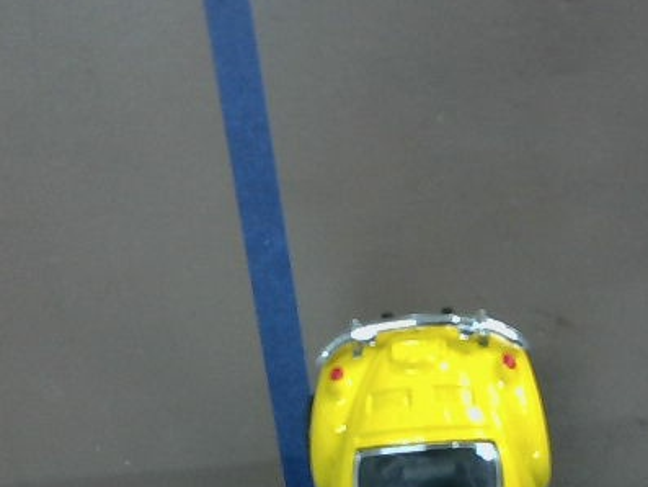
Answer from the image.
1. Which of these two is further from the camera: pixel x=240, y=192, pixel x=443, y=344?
Pixel x=240, y=192
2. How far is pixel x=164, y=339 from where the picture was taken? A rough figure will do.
186 mm
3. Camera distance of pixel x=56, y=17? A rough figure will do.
177 mm
